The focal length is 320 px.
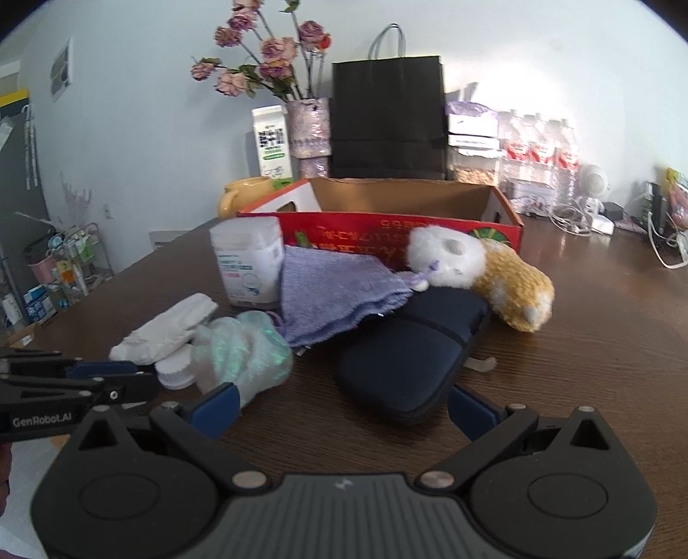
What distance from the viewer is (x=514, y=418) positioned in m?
0.08

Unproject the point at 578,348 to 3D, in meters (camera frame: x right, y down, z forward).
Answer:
(0.207, 0.034, 0.226)

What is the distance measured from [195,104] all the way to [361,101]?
641 mm

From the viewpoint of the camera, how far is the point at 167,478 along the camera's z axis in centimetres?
5.0

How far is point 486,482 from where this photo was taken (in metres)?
0.05

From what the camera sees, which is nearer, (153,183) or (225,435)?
(225,435)

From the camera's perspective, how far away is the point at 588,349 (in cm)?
22.3

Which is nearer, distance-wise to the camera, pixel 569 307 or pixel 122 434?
pixel 122 434

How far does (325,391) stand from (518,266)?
0.18m

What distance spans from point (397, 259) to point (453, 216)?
0.23 meters

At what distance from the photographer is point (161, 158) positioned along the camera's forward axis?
3.291ft

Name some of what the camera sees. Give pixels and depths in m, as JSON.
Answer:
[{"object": "navy case", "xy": [409, 361], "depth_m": 0.196}]

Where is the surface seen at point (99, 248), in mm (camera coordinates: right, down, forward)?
(-1463, -369, 1473)

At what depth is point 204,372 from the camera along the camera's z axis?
178 mm

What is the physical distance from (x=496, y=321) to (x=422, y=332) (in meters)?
0.10

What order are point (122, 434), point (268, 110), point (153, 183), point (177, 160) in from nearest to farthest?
point (122, 434), point (268, 110), point (177, 160), point (153, 183)

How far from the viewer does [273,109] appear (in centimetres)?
64.0

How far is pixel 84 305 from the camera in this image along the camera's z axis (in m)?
0.36
